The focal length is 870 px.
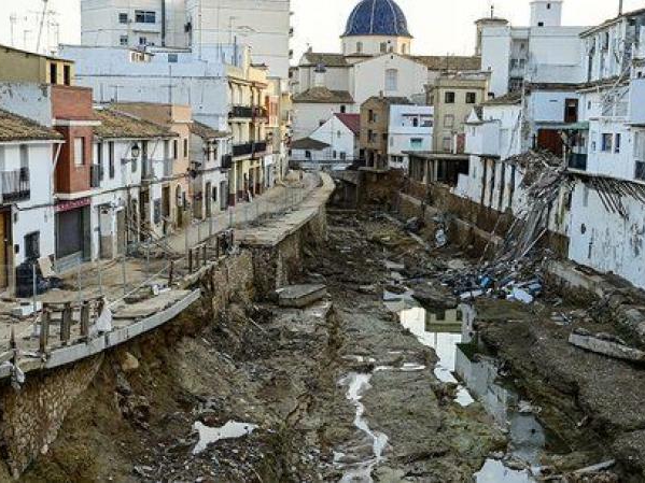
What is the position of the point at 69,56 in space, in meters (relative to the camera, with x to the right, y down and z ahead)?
(-16.12, -11.80, 55.01)

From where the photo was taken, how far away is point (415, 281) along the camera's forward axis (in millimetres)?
51077

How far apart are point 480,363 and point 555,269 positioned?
11.5m

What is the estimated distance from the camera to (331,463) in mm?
24203

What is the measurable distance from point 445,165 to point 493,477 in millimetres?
53294

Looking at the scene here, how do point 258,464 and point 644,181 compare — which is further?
point 644,181

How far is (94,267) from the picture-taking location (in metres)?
32.6

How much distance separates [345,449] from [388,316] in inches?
643

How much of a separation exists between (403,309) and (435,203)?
99.1ft

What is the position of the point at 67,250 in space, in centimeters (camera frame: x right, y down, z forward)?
(-957, 32, 3238)

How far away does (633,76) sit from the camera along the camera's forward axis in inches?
1550

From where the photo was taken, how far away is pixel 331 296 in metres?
43.7

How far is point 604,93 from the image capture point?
43737 millimetres

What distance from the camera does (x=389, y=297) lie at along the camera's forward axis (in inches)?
1841

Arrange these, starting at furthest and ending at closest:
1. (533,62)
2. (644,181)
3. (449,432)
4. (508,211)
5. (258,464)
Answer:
(533,62) > (508,211) > (644,181) > (449,432) > (258,464)

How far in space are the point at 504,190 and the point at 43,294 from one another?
37.5 metres

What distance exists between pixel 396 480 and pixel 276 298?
54.0ft

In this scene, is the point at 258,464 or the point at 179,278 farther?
the point at 179,278

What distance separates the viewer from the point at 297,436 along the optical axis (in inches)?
994

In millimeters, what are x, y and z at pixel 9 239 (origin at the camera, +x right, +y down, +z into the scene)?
(-10044, -69, 27636)

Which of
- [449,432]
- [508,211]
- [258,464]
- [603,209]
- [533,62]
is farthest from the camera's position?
[533,62]

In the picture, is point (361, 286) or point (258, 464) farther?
point (361, 286)

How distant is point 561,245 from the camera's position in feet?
159
